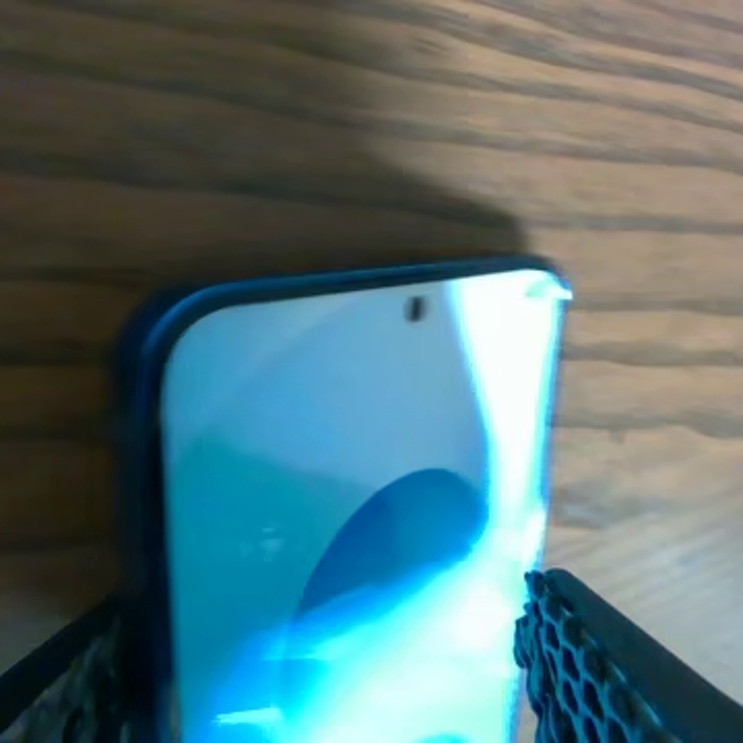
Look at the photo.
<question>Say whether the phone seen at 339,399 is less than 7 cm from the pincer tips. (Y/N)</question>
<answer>Y</answer>
